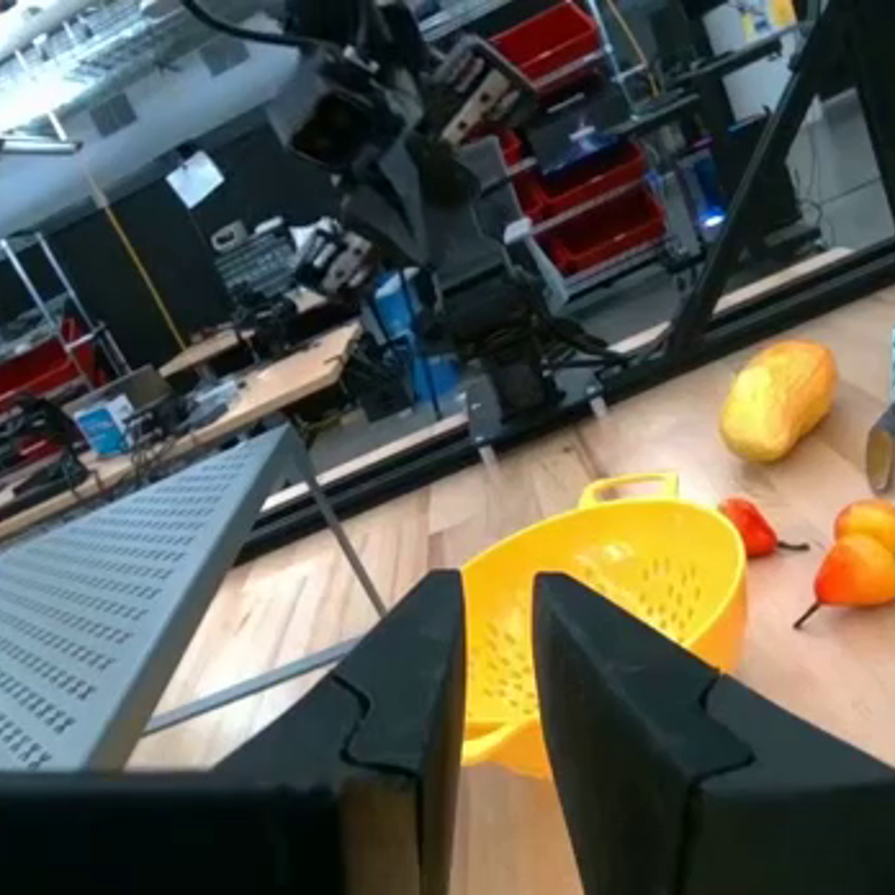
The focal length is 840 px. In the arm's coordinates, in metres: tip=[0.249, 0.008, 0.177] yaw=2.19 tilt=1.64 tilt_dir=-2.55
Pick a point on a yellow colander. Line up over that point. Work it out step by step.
Yellow colander: at (651, 549)
Spot straight below the gripper: below the image
Gap right in the image ≈ 0.047 m
Gap up in the image ≈ 0.264 m
Image right, in the arm's axes = (cos(yaw), sin(yaw)) = (cos(2.19), sin(2.19)) = (-0.580, 0.814)
Image up, in the arm's axes = (-sin(yaw), cos(yaw)) = (-0.814, -0.580)
Move = gap right × image right + gap up × image up = 0.047 × (-0.580, 0.814) + 0.264 × (-0.814, -0.580) = (-0.242, -0.115) m
Goal = tip + move = (0.249, 0.008) + (-0.242, -0.115) = (0.007, -0.107) m
Distance to move = √((-0.242)² + (-0.115)²) = 0.268 m
Lined up already (within 0.02 m)? 0.268 ≥ 0.02, so no
